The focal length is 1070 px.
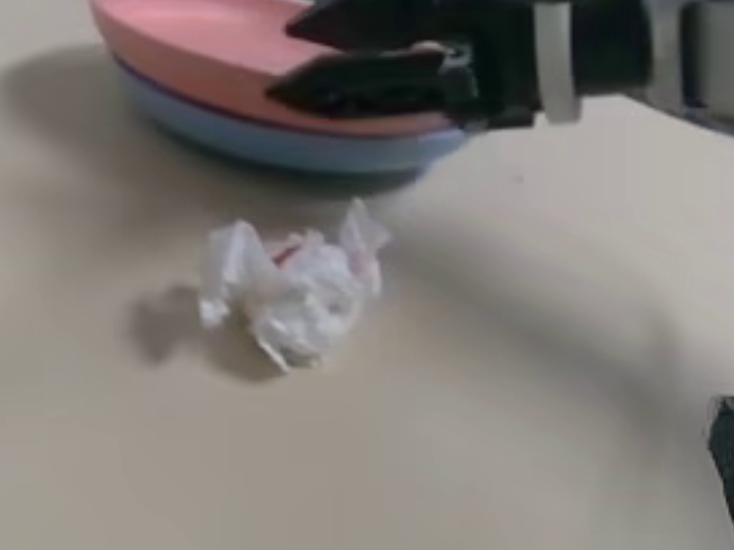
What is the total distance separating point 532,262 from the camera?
465 millimetres

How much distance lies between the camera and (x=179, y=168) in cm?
46.5

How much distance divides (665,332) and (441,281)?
0.301 ft

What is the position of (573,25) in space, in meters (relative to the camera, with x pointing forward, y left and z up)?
(0.390, -0.072, 0.088)

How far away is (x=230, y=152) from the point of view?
0.474 m

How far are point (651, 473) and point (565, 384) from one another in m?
0.048

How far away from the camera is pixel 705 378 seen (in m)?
0.414

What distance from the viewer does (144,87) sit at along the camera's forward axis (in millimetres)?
471

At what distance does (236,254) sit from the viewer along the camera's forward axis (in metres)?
0.348

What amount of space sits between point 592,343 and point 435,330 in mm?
64

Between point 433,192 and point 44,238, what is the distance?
19.1 centimetres

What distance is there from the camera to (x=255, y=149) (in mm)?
464

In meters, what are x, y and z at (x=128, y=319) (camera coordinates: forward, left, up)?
(0.355, 0.081, -0.015)

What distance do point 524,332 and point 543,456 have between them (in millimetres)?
77

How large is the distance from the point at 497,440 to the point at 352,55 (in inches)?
6.72

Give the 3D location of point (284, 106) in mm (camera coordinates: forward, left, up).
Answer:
(442, 34, 69)

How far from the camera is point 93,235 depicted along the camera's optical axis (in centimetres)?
39.9

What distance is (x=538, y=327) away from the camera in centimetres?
41.6
